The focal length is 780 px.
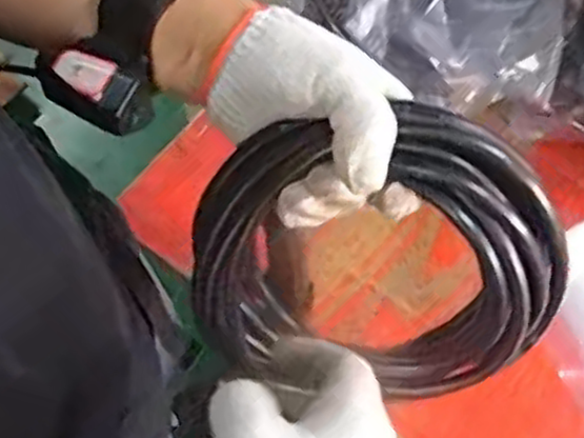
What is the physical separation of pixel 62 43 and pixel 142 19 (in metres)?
0.05

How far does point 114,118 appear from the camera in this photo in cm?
42.4

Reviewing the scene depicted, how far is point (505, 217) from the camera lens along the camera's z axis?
412mm

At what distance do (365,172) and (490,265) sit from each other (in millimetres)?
100

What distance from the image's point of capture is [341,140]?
15.18 inches

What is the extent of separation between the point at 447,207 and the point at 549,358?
42.6cm

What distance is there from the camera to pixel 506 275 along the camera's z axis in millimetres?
430

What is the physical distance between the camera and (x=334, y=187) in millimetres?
398

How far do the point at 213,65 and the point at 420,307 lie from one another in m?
0.44

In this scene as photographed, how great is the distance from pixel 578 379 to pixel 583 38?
1.140 ft

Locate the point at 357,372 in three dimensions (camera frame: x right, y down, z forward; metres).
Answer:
(0.031, 0.073, 0.374)

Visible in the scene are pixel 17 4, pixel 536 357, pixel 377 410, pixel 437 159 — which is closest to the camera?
pixel 377 410

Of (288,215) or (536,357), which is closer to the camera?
(288,215)

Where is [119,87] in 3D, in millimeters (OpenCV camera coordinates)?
(-94, -72, 423)

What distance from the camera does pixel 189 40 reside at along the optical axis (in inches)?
16.80

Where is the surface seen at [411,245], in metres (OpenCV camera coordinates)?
(0.124, 0.028, 0.806)

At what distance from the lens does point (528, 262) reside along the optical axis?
1.409 ft

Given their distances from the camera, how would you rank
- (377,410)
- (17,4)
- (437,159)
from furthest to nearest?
(17,4), (437,159), (377,410)

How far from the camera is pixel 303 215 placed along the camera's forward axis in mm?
426

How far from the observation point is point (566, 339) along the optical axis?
782mm

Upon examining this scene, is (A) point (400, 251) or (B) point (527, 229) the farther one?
(A) point (400, 251)

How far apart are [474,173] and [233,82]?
0.447 feet
